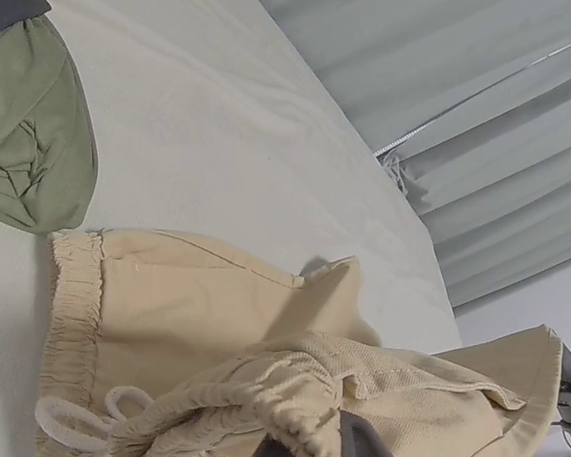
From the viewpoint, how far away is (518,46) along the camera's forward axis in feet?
3.347

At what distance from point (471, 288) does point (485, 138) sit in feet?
3.378

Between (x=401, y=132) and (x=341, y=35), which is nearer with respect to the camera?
(x=341, y=35)

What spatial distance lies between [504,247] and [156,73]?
6.226 ft

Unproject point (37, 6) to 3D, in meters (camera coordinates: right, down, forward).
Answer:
(-0.181, -0.158, 0.212)

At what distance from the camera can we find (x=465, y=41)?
1.035 m

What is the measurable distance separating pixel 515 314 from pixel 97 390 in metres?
2.294

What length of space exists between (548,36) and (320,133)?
0.928 m

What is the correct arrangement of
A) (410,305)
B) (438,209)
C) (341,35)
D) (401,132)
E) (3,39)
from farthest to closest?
(438,209), (401,132), (341,35), (410,305), (3,39)

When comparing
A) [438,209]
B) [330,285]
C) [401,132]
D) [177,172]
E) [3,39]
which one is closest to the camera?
[3,39]

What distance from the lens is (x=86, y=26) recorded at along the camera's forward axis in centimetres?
29.7

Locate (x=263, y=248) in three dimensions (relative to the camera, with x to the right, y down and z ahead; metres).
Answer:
(-0.025, 0.022, 0.403)

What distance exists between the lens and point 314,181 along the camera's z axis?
0.637 meters

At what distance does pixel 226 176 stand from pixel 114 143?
14.3cm

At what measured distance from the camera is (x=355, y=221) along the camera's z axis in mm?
736

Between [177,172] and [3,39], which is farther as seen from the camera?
[177,172]

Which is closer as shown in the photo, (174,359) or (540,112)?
(174,359)

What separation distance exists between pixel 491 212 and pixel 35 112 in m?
1.816

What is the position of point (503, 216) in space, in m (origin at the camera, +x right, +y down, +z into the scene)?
(1.072, -0.058, 1.626)

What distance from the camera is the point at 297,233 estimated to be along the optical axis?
0.490 metres

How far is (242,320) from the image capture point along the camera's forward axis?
12.34 inches

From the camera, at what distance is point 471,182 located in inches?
57.88

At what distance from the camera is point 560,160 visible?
1.349m
